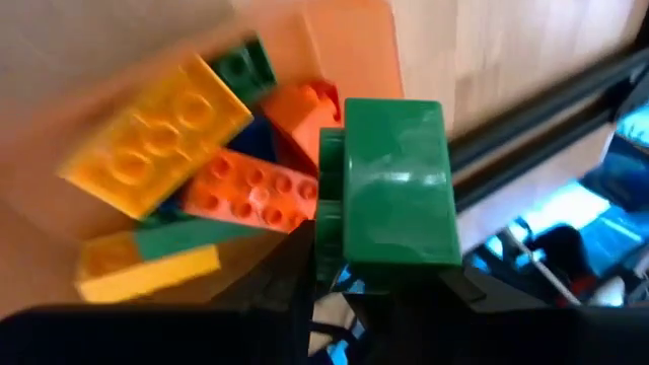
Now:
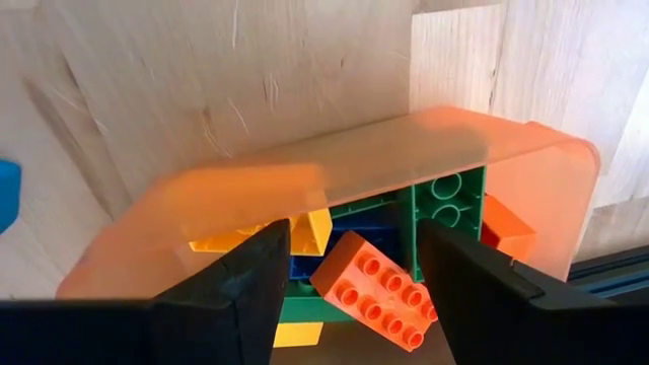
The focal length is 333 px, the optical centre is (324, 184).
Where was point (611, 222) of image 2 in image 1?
[474, 93]
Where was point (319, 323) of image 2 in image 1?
[213, 247]
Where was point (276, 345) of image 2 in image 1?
[178, 279]
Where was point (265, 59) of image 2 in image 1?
out of view
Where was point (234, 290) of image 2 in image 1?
on the gripper
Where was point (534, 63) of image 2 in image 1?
out of view
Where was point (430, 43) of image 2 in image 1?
out of view
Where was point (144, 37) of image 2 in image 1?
out of view
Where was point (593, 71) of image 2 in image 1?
out of view
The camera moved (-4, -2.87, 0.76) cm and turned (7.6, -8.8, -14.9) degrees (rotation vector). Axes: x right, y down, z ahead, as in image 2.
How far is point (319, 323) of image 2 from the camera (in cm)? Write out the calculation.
In image 1: (213, 247)
Lens distortion: small
Corrected for the turn = (213, 247) rotated by (-7.6, 8.8, 14.9) degrees = (247, 266)
Shift in x = 247 - 319 = -72 px
Pixels from centre = 247 - 324 = -77 px
Depth = (focal length * move right - pixels from centre * move ahead) / shift = (333 * (-4) - (-77) * 0.76) / (-72) = (-1332 - (-58.52)) / (-72) = -1273.48 / (-72) = 17.7 cm
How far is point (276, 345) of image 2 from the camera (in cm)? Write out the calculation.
In image 1: (178, 279)
Lens distortion: small
Corrected for the turn = (178, 279) rotated by (-7.6, 8.8, 14.9) degrees = (206, 287)
Shift in x = 206 - 276 = -70 px
Pixels from centre = 206 - 324 = -118 px
Depth = (focal length * move right - pixels from centre * move ahead) / shift = (333 * (-4) - (-118) * 0.76) / (-70) = (-1332 - (-89.68)) / (-70) = -1242.32 / (-70) = 17.7 cm
